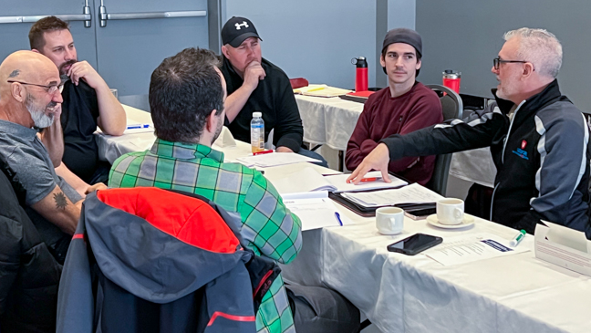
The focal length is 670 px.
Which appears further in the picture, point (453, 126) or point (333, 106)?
point (333, 106)

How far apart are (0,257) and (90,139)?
4.87 feet

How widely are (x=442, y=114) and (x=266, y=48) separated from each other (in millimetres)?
3567

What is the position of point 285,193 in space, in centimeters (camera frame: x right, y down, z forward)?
(-3, 8, 204)

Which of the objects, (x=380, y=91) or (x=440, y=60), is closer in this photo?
(x=380, y=91)

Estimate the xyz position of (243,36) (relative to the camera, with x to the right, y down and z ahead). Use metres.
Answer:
(-0.24, -0.60, 3.06)

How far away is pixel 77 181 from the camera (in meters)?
2.64

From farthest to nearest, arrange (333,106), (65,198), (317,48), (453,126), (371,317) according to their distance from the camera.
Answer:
(317,48), (333,106), (453,126), (65,198), (371,317)

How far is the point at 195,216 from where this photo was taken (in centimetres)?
128

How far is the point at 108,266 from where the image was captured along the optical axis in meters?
1.27

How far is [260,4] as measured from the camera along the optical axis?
608 centimetres

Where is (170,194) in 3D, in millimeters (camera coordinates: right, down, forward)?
(-248, 56, 1319)

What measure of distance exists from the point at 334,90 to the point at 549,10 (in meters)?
2.05

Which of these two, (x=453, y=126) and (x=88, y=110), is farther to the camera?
(x=88, y=110)

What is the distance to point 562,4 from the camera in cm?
530

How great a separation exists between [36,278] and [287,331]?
693 millimetres

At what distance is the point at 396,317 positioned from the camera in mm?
1596

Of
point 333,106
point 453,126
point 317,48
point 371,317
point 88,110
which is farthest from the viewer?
point 317,48

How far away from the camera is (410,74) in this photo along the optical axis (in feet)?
9.41

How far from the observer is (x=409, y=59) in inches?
113

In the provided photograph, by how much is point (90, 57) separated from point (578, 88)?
398 centimetres

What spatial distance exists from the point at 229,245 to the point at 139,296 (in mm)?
192

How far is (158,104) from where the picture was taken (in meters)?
1.52
